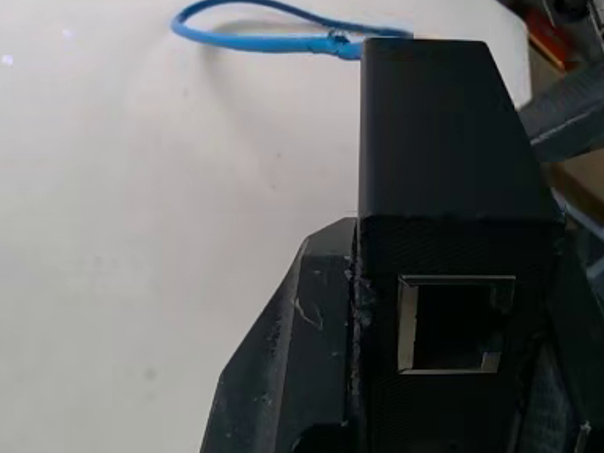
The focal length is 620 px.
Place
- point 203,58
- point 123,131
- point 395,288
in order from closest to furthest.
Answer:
point 395,288, point 123,131, point 203,58

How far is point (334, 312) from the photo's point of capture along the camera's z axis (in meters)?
0.070

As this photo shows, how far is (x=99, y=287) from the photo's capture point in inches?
8.80

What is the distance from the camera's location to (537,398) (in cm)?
7.0

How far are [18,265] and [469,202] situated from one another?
0.187 metres

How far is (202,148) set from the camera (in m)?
0.290

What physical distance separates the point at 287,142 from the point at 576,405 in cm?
27.2

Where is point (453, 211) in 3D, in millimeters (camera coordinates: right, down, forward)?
(16, -2, 64)

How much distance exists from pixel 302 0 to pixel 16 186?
26.4cm

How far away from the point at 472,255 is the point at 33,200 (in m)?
0.202

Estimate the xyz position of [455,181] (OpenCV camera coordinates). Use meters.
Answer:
(0.017, -0.005, 0.069)

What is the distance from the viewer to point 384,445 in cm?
7.8

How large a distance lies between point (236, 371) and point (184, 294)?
17.2cm

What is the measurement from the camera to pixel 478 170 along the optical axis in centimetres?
7.1

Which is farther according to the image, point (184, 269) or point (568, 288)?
point (184, 269)

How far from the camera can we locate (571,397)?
6.0 cm

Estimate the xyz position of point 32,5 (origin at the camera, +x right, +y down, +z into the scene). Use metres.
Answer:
(-0.125, -0.103, 0.294)

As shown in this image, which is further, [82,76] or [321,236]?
[82,76]

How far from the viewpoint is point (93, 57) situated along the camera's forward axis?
292mm

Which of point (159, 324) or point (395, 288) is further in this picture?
point (159, 324)

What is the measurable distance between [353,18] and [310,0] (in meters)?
0.037

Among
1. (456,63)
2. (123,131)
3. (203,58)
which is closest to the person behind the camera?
(456,63)

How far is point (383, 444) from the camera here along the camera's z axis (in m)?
0.078
